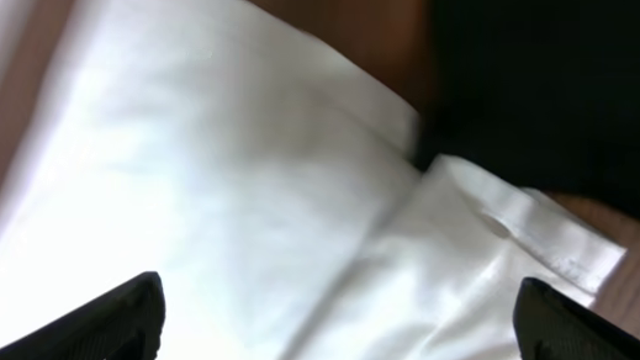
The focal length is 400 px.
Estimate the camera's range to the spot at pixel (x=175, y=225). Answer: About 0.229 meters.
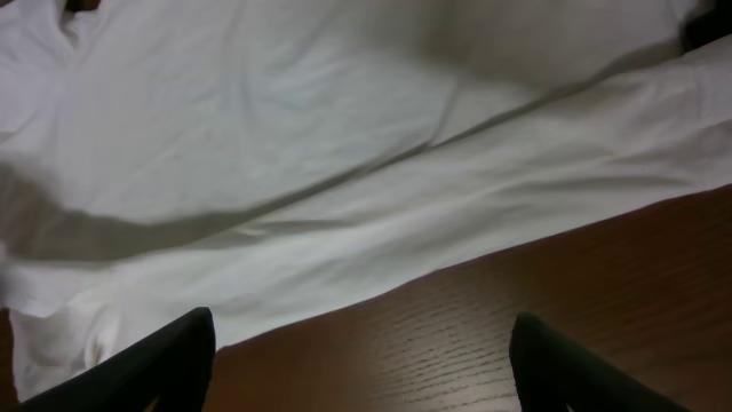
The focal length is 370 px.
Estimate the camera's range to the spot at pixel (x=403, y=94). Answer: About 0.253 meters.
